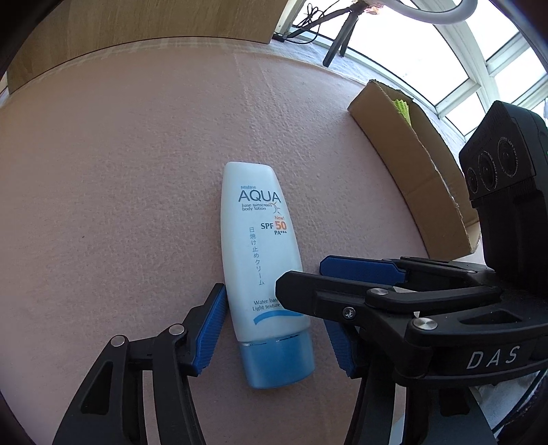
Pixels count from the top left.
- which farther the open cardboard box or the pink cloth: The open cardboard box.
- the white sunscreen tube grip opening: 4.7 centimeters.
- true distance the pink cloth near (136,171) to the open cardboard box near (411,164): 29.6 centimeters.
